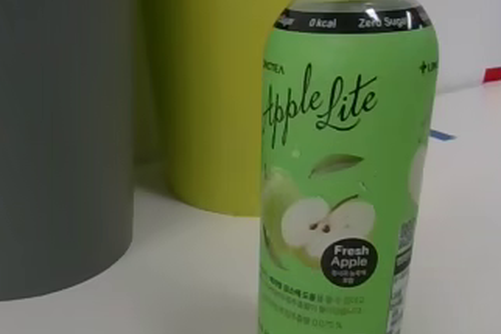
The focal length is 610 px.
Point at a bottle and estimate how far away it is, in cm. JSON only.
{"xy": [350, 84], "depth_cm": 20.0}
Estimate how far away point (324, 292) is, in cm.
23.7
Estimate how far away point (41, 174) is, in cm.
34.0
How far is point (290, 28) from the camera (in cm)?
20.9
